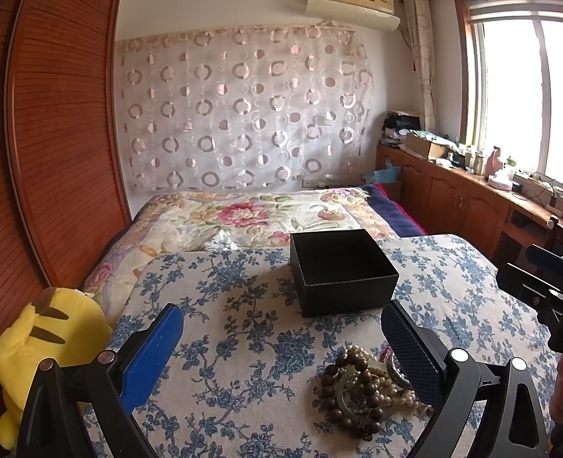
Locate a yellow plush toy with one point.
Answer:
(38, 347)

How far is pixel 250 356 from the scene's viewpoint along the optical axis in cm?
25.4

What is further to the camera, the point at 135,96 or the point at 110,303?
the point at 135,96

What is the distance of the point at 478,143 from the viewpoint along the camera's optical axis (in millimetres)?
1494

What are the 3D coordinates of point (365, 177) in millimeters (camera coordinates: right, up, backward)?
(745, 457, -2086)

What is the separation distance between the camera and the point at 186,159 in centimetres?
201.7

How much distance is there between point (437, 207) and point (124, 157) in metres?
2.634

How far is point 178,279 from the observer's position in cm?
37.6

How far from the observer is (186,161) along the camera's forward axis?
2.020 meters

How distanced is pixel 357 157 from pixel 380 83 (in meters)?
0.797

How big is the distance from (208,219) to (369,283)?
1088 mm

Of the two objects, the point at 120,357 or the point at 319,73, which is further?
the point at 319,73

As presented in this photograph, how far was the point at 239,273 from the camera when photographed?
15.50 inches

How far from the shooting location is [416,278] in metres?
0.364

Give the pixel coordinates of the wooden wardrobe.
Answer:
(54, 122)

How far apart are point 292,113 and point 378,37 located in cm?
120.7

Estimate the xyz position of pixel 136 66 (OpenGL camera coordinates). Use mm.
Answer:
(-1261, 1421, -1528)

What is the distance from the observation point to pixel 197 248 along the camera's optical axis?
951 millimetres

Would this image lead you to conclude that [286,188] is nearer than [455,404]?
No
